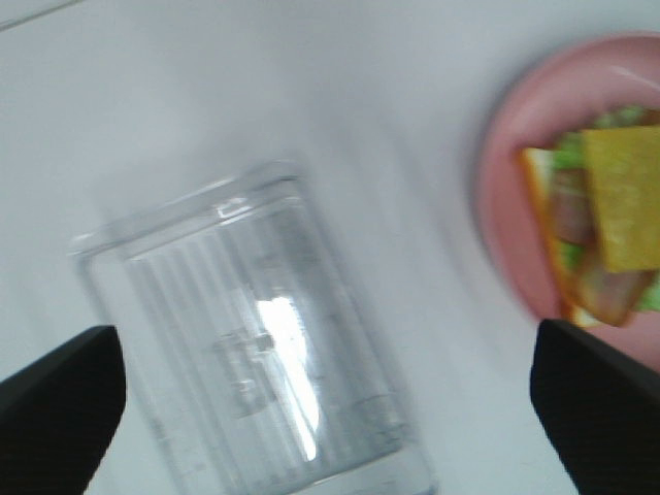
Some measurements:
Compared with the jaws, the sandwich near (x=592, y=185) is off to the right.
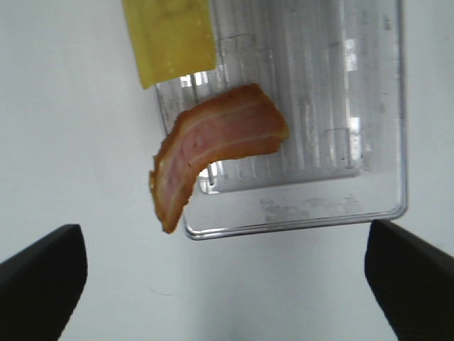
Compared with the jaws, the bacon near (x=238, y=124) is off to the right.
